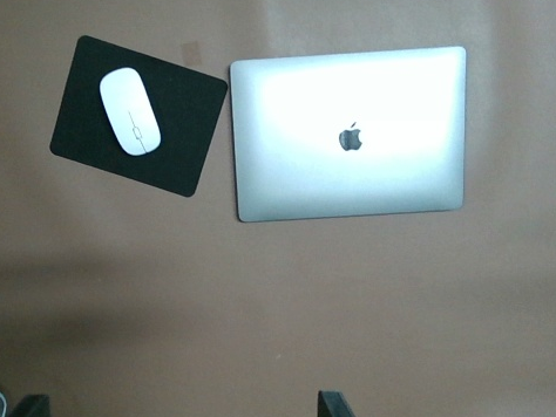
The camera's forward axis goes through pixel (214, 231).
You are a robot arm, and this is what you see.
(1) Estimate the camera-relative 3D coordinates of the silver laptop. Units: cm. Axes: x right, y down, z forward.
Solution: 17.1, -12.6, 59.5
